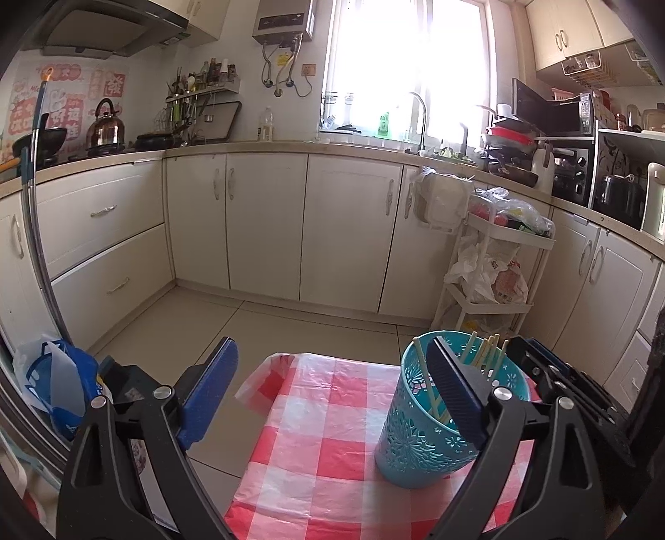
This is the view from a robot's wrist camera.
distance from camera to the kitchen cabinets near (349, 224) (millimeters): 1028
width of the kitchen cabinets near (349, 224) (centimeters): 36.6
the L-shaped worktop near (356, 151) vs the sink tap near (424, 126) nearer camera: L-shaped worktop
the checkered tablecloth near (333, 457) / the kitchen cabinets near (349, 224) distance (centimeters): 88.4
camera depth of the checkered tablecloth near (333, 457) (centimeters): 24.6
